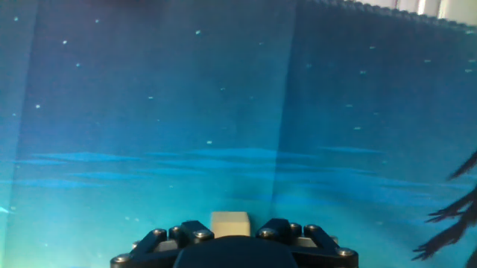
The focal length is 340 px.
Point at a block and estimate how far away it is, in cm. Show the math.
Position in the image: (231, 222)
Edges: (212, 224), (250, 224)
Size in pixels = 250 - 212 = 38 px
True size ≈ 3.1 cm
Distance from the camera = focal length * true size / size in pixels = 340 * 3.1 / 38 = 27.7 cm
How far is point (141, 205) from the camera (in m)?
0.288
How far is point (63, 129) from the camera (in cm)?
28.3
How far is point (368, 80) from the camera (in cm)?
29.2
